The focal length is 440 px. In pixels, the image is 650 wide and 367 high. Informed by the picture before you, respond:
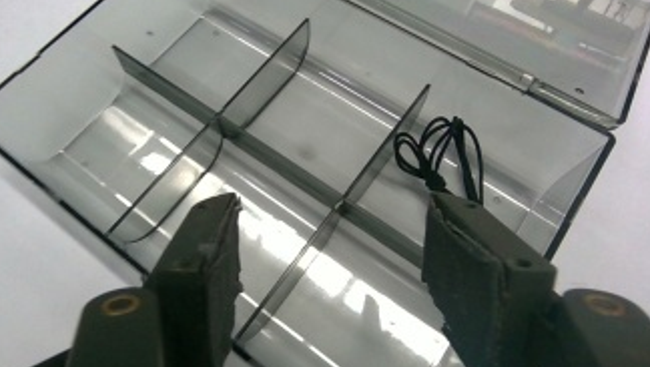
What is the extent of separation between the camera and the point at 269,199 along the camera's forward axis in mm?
181

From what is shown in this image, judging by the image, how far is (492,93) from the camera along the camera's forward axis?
0.202 meters

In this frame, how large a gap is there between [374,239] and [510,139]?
0.245 ft

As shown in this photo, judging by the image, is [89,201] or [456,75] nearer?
[89,201]

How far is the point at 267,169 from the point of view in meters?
0.186

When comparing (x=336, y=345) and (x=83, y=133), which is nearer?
(x=336, y=345)

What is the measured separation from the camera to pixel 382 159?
176 millimetres

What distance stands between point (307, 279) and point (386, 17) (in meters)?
0.131

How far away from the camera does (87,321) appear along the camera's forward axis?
0.060 meters

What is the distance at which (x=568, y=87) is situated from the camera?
0.205 meters

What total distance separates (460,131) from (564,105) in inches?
1.57

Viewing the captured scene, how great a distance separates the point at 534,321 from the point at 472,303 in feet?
0.034

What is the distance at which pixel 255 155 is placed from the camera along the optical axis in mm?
181

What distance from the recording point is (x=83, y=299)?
0.163 meters

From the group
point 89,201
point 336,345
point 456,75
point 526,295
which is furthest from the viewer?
point 456,75

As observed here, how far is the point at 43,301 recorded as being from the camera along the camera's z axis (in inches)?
6.37

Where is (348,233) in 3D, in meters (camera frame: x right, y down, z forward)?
(0.009, 0.020, 0.174)

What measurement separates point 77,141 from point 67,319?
79 millimetres

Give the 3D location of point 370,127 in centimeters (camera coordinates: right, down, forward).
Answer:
(1.9, -2.4, 19.3)

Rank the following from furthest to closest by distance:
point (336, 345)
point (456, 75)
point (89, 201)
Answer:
point (456, 75) → point (89, 201) → point (336, 345)

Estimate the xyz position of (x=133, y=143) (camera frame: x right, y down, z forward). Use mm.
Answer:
(-86, -18, 191)

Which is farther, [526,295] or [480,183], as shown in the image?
[480,183]

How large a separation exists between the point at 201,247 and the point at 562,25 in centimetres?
22.0
